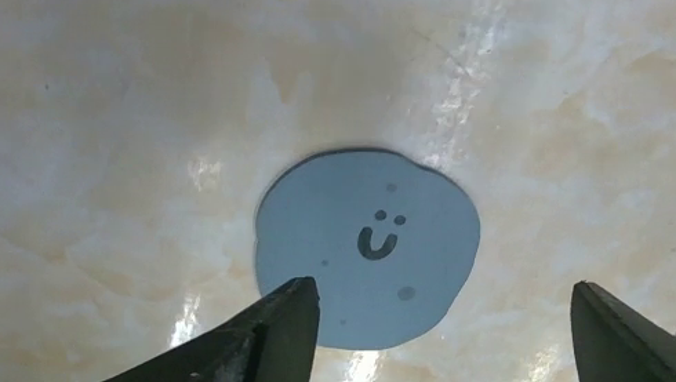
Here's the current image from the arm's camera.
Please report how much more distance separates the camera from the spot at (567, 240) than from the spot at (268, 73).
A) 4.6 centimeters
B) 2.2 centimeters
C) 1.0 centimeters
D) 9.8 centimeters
A
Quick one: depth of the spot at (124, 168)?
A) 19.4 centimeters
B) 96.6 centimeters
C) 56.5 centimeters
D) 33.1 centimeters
A
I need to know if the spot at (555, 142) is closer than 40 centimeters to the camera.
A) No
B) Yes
B
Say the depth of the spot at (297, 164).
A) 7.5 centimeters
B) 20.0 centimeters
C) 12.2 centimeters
B
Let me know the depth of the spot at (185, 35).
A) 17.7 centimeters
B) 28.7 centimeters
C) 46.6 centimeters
A
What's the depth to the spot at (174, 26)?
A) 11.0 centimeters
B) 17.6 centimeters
B
